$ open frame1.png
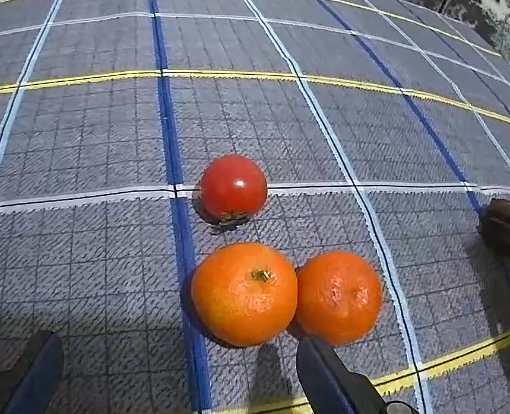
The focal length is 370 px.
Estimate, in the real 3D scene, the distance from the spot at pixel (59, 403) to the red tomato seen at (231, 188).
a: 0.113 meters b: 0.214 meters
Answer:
a: 0.113 meters
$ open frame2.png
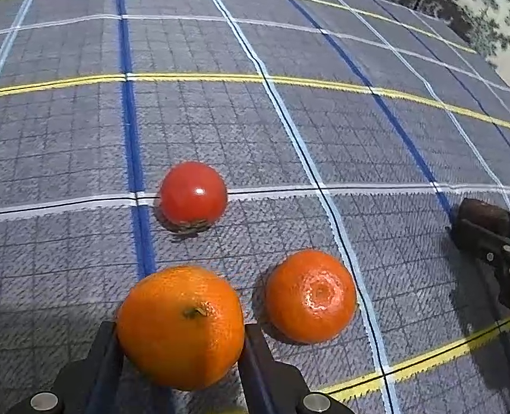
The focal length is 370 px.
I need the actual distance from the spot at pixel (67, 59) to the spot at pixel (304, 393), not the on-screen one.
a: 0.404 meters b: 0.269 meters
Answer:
b: 0.269 meters
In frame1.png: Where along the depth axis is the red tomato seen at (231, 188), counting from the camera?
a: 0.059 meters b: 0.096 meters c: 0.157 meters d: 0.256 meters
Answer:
c: 0.157 meters
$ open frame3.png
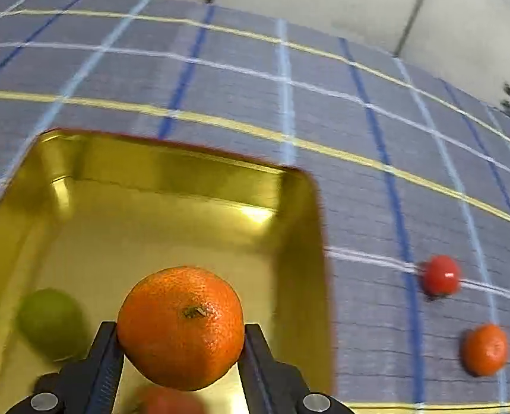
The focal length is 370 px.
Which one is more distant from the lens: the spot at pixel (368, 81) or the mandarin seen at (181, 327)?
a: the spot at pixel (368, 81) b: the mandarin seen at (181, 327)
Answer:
a: the spot at pixel (368, 81)
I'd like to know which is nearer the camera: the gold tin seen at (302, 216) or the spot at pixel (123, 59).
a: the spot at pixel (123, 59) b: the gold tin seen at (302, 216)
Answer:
b: the gold tin seen at (302, 216)
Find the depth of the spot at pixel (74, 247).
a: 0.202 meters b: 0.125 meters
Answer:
a: 0.202 meters
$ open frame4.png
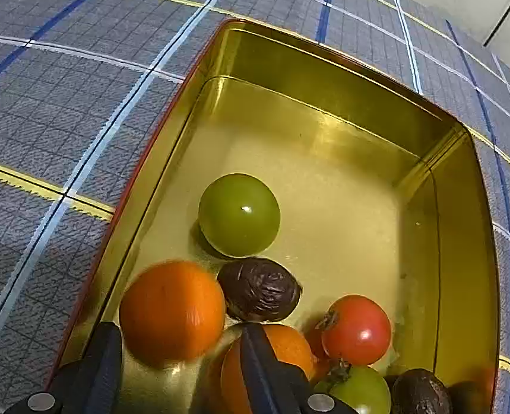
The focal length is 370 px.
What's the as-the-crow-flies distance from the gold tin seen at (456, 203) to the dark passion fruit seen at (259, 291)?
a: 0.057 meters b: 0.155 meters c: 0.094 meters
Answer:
b: 0.155 meters
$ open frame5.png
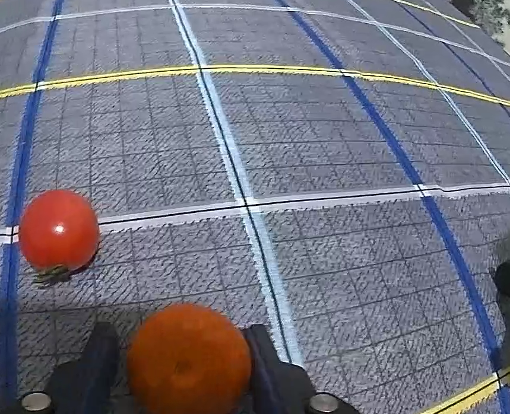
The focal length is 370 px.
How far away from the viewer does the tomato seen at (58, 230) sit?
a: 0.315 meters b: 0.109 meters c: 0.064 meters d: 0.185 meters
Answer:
b: 0.109 meters
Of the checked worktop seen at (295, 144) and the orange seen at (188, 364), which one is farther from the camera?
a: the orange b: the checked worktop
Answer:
b: the checked worktop
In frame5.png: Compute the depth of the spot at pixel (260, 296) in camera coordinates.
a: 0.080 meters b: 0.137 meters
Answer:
b: 0.137 meters
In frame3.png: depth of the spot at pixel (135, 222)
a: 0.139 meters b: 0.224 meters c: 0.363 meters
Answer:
b: 0.224 meters
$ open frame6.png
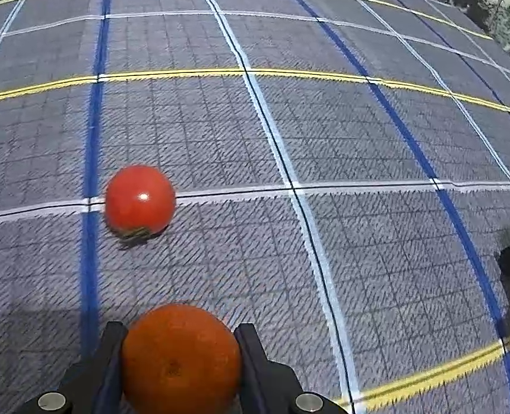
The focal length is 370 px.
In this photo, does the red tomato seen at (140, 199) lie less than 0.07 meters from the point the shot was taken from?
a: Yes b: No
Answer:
b: No
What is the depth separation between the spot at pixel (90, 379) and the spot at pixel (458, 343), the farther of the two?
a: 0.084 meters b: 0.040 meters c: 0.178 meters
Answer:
a: 0.084 meters
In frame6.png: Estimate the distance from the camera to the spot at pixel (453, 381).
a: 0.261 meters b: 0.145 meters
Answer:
b: 0.145 meters
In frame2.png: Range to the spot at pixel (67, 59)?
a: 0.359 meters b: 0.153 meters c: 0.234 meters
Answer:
c: 0.234 meters
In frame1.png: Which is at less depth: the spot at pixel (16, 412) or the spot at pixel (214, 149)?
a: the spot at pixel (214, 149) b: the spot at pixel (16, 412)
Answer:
b: the spot at pixel (16, 412)
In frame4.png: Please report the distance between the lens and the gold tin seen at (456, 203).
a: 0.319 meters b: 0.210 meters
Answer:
b: 0.210 meters
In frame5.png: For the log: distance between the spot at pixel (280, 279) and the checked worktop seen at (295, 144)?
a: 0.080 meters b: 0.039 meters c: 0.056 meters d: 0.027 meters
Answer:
a: 0.080 meters
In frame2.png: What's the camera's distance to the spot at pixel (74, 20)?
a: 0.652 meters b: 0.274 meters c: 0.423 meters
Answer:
b: 0.274 meters
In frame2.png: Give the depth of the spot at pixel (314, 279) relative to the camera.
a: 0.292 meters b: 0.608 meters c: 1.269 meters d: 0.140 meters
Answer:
d: 0.140 meters
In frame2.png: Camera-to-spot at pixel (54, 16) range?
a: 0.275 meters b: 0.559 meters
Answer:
a: 0.275 meters
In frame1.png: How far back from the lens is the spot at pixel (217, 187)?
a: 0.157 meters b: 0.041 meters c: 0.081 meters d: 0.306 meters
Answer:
a: 0.157 meters
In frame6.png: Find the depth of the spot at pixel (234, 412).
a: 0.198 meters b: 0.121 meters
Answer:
b: 0.121 meters
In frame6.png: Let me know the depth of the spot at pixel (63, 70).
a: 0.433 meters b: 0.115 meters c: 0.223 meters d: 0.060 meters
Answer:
c: 0.223 meters
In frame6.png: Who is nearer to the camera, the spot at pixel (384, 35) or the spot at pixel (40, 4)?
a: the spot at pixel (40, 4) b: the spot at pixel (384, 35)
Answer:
a: the spot at pixel (40, 4)
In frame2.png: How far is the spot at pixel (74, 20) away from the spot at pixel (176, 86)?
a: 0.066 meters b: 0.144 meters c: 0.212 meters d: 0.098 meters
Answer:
b: 0.144 meters
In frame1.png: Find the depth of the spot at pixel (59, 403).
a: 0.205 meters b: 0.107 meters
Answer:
b: 0.107 meters
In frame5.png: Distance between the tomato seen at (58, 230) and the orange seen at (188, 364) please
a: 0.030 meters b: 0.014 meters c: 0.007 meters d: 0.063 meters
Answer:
d: 0.063 meters
